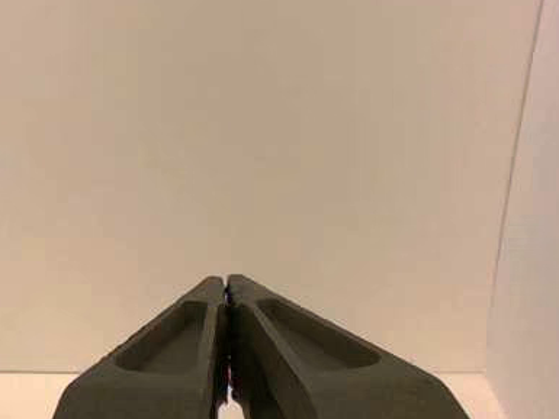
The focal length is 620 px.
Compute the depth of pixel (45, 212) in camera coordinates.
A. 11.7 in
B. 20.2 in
B.
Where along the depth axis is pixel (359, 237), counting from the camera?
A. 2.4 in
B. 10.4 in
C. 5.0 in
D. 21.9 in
D.
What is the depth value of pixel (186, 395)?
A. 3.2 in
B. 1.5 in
A.
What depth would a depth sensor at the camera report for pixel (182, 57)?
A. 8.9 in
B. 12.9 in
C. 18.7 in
C.
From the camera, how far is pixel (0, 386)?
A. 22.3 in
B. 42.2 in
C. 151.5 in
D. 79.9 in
A.
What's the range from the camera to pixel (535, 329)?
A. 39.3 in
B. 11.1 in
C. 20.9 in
C.
